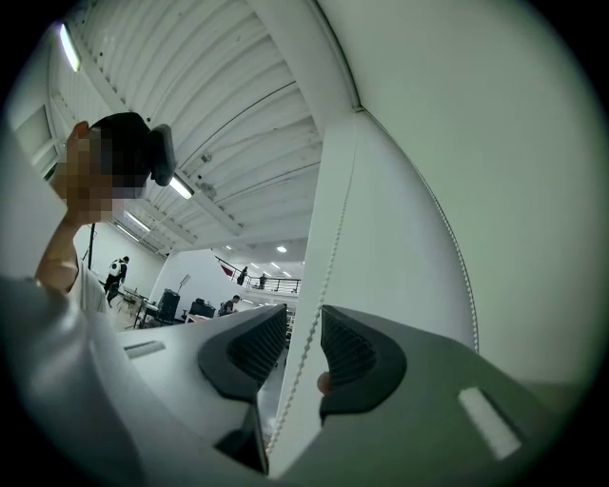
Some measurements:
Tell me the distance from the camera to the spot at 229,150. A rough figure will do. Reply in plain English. The camera's distance to the spot at 229,150 comes out to 1.2m.
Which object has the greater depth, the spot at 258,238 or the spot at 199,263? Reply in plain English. Seen from the camera, of the spot at 258,238 and the spot at 199,263 the further one is the spot at 199,263.
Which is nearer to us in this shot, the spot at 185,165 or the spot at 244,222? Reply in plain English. Depth-wise, of the spot at 185,165 and the spot at 244,222, the nearer is the spot at 185,165.
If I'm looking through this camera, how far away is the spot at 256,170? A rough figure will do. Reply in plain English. The spot at 256,170 has a depth from the camera of 1.4m.
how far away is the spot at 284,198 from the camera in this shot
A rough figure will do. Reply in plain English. The spot at 284,198 lies at roughly 1.6m from the camera.
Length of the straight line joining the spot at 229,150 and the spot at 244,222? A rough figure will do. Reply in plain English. The vector from the spot at 229,150 to the spot at 244,222 has a length of 1.2m.
